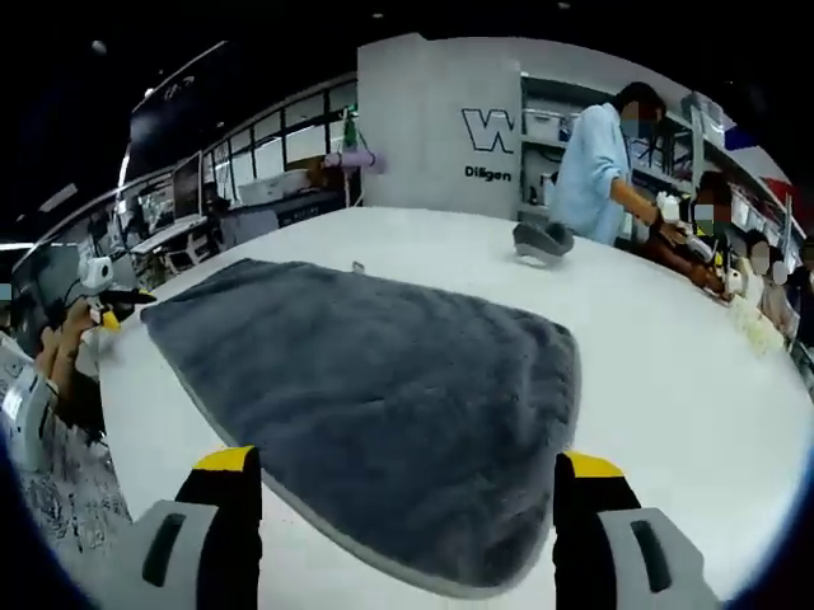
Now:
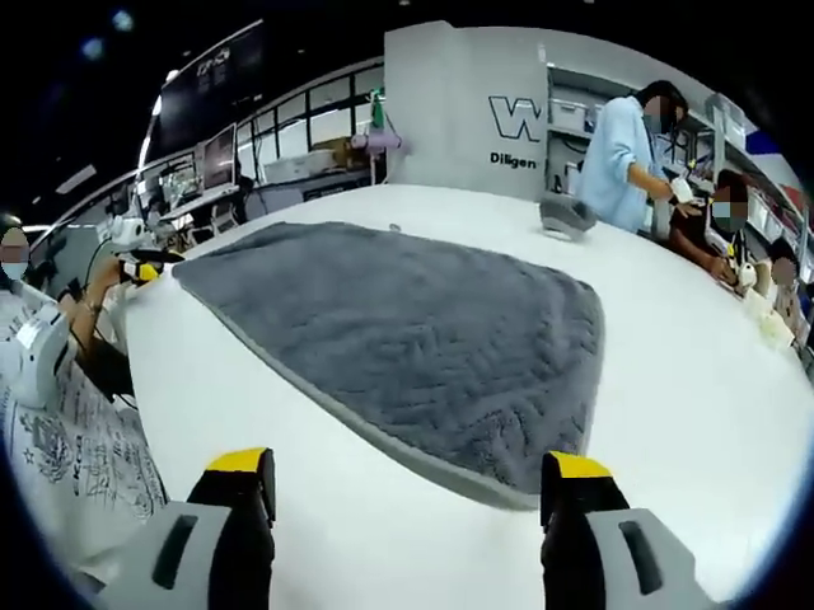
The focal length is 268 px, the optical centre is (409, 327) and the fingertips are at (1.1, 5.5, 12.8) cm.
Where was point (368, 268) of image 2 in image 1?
[327, 323]
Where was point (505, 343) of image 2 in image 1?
[466, 420]
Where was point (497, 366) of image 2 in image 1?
[457, 451]
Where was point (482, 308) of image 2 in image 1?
[443, 372]
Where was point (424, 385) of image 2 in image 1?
[381, 477]
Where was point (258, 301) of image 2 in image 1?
[217, 365]
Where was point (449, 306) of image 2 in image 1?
[408, 372]
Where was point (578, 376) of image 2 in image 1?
[545, 456]
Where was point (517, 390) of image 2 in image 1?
[477, 482]
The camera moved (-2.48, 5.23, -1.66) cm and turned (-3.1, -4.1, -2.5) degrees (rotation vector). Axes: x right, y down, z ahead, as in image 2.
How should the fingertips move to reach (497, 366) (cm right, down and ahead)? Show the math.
Same point in image 1: (457, 451)
Lens distortion: too large to triangulate
Estimated depth ≈ 19.6 cm
Right of the camera ≈ 6.8 cm
Down from the camera ≈ 3.0 cm
From the fingertips = (right, down, depth) − fingertips = (6.8, 3.0, 19.6) − (1.1, 5.5, 12.8) = (5.7, -2.5, 6.8) cm
Between the fingers? no
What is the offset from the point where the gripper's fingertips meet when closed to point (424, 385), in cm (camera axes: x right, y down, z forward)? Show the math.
Same point in image 1: (381, 477)
Lens distortion: too large to triangulate
Estimated depth ≈ 18.3 cm
Right of the camera ≈ 1.1 cm
Down from the camera ≈ 4.1 cm
From the fingertips = (right, down, depth) − fingertips = (1.1, 4.1, 18.3) − (1.1, 5.5, 12.8) = (0.0, -1.4, 5.5) cm
Between the fingers? no
